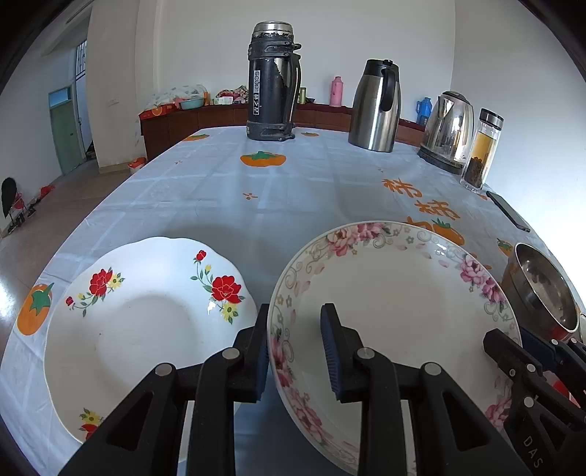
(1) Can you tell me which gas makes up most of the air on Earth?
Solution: Nitrogen
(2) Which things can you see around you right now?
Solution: I can see two floral plates, some flasks and jugs, a metal bowl, a pink bottle and my black gripper fingers, with a patterned cloth on the table.
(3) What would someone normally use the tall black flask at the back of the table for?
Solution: It is normally used to keep drinks hot or cold.
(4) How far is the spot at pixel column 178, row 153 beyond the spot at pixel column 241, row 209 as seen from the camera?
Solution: About 18.8 cm.
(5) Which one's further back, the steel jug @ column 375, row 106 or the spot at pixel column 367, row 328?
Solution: The steel jug @ column 375, row 106.
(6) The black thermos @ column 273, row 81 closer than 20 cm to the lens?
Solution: No.
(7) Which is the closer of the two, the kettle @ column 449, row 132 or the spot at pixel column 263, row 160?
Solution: The spot at pixel column 263, row 160.
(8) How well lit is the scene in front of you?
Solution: Bright and evenly lit
